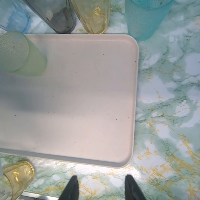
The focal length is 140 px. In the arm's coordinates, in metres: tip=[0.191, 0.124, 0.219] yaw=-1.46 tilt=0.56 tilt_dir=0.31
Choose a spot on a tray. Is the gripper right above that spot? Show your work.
Tray: at (63, 92)
Spot straight below the gripper: (110, 137)
Error right in the image ≈ -0.108 m
Error up in the image ≈ 0.098 m
Image right, in the arm's axes = (cos(yaw), sin(yaw)) = (cos(-1.46), sin(-1.46)) = (0.111, -0.994)
Image up, in the arm's axes = (-sin(yaw), cos(yaw)) = (0.994, 0.111)
Move = error right × image right + error up × image up = -0.108 × (0.111, -0.994) + 0.098 × (0.994, 0.111) = (0.085, 0.118) m
Target = tip + move = (0.191, 0.124) + (0.085, 0.118) = (0.276, 0.242) m
Length of the move = √(0.085² + 0.118²) = 0.145 m
Lined up (within 0.02 m)? 0.145 ≥ 0.02, so no
